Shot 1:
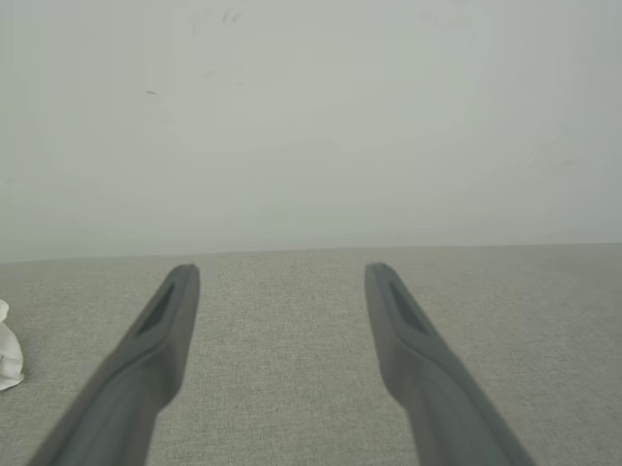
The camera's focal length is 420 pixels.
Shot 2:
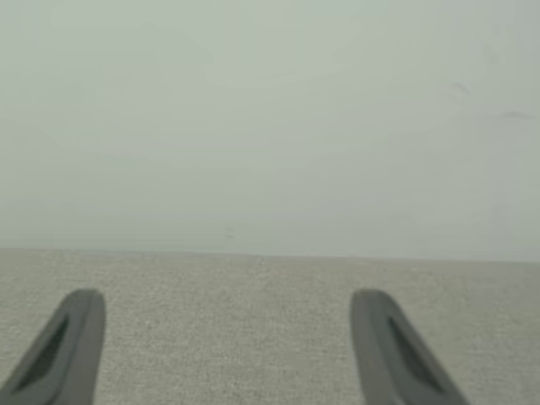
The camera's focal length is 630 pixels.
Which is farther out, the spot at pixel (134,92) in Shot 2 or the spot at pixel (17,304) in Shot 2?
the spot at pixel (134,92) in Shot 2

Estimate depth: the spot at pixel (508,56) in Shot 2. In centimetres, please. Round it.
58 centimeters from the camera.

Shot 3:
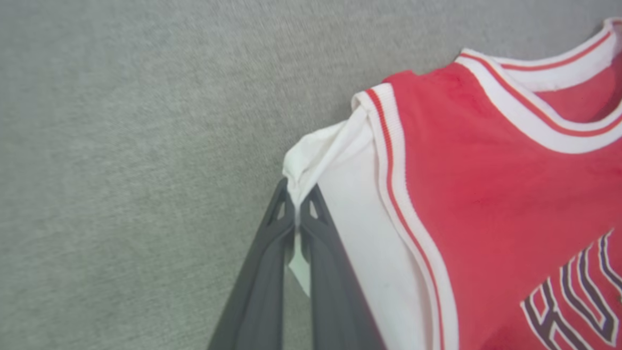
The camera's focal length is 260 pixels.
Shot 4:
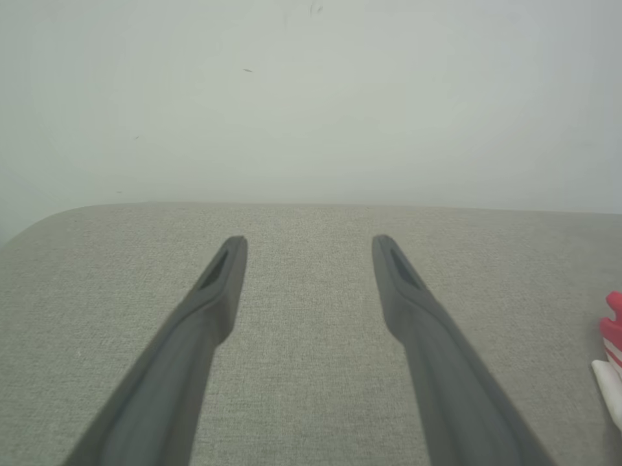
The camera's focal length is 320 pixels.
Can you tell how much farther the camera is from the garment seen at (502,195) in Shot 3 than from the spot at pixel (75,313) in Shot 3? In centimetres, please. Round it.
3 centimeters more distance.

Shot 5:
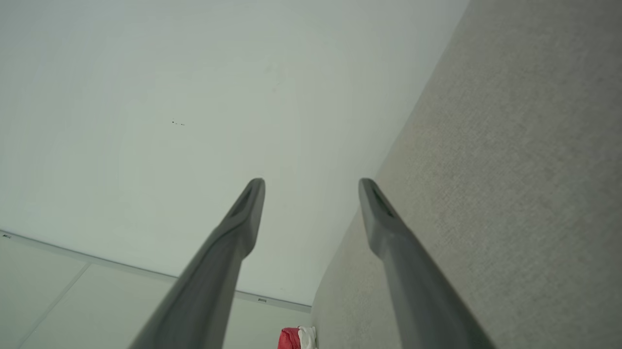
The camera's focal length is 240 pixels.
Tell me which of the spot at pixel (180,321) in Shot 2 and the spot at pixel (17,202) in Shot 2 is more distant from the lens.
Looks like the spot at pixel (17,202) in Shot 2.

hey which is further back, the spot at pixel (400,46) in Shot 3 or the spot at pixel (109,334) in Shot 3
My answer is the spot at pixel (400,46) in Shot 3.

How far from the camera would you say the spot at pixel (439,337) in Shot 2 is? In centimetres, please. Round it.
Roughly 38 centimeters.

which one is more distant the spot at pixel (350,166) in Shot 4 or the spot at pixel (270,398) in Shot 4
The spot at pixel (350,166) in Shot 4.

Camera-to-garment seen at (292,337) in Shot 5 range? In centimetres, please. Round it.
It's roughly 56 centimeters from the lens.

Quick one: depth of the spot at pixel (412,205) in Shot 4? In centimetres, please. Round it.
Its depth is about 64 centimeters.

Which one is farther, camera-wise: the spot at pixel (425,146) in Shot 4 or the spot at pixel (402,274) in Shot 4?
It would be the spot at pixel (425,146) in Shot 4.

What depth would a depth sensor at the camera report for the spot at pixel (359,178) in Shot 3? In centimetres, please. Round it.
Approximately 13 centimeters.

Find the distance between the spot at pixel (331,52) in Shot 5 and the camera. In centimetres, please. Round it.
51 centimeters or so.

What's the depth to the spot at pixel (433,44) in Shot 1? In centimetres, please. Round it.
Roughly 59 centimeters from the viewpoint.

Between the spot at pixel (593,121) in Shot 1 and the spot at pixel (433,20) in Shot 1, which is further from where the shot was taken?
The spot at pixel (593,121) in Shot 1 sits farther back.

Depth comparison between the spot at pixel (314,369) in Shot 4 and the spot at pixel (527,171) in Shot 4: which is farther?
The farther one is the spot at pixel (527,171) in Shot 4.

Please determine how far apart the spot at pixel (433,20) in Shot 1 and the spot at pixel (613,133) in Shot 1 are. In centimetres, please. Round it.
The distance is about 37 centimeters.

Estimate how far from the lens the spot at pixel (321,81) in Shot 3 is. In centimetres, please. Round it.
14 centimeters, roughly.

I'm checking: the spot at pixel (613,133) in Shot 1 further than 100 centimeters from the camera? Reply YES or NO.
NO

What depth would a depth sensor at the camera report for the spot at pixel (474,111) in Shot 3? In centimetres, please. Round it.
Looks like 14 centimeters.

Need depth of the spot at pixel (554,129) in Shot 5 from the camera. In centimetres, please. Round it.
It's roughly 15 centimeters from the lens.

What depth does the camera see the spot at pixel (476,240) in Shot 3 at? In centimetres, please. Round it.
Somewhere near 14 centimeters.

